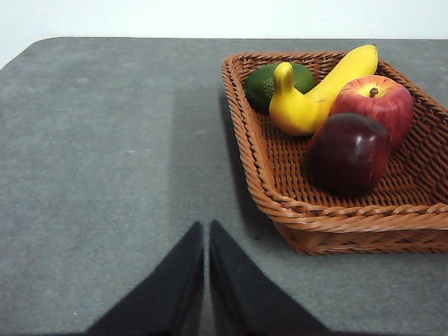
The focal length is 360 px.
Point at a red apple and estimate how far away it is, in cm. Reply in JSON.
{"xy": [373, 105], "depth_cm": 31.3}
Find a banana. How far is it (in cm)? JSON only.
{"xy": [317, 96], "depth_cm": 36.0}
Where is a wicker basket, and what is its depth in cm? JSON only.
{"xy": [265, 184], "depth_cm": 23.1}
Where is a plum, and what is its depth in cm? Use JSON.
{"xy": [349, 153], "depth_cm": 27.8}
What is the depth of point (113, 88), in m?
0.50
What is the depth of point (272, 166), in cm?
33.9
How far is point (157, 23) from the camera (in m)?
0.69
